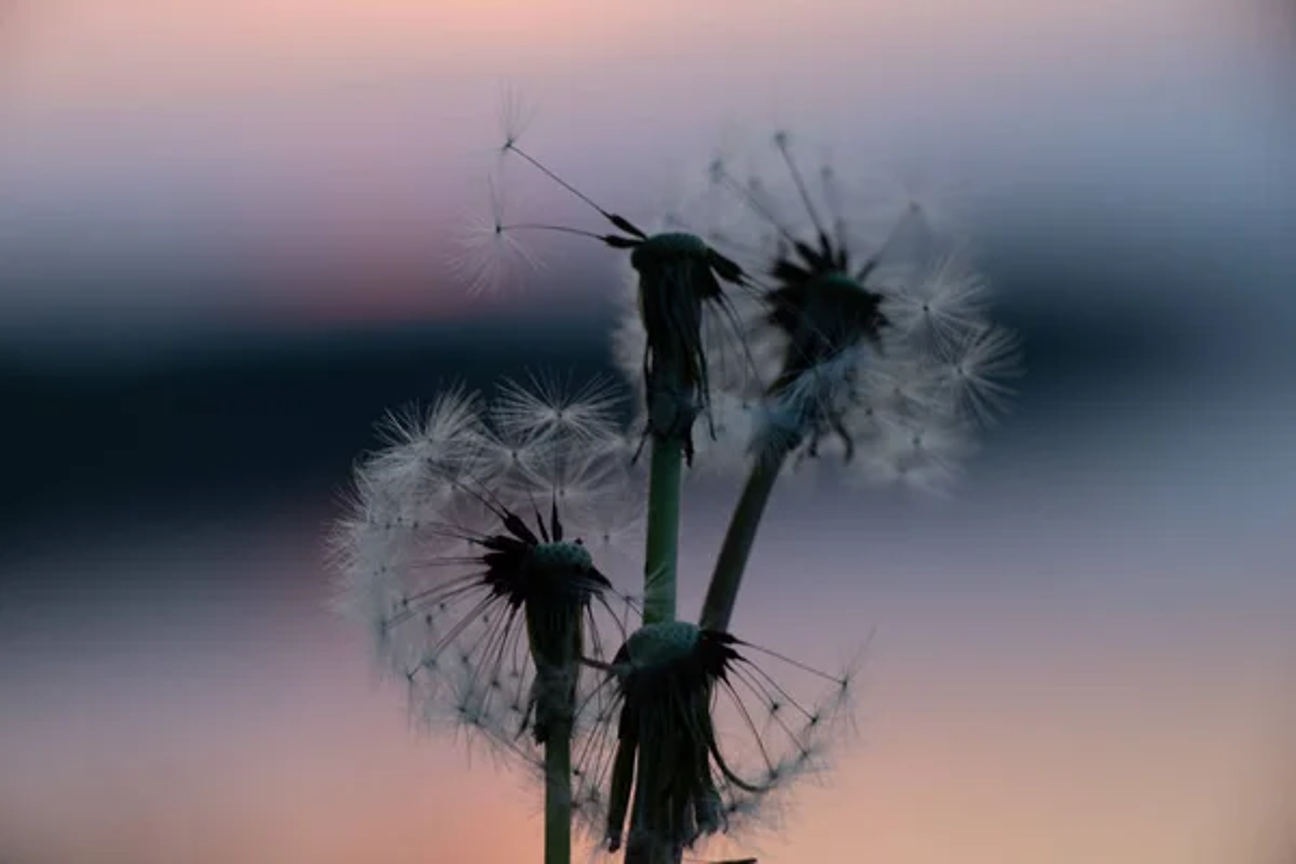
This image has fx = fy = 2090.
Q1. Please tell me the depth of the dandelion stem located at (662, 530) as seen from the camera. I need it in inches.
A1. 8.6

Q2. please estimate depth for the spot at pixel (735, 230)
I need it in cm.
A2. 25.6

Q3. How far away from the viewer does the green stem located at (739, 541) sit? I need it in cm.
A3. 22.9

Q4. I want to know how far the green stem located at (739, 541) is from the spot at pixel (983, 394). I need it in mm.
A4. 50

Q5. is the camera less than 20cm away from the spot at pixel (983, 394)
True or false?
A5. false

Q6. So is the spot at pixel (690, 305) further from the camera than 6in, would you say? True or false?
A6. true

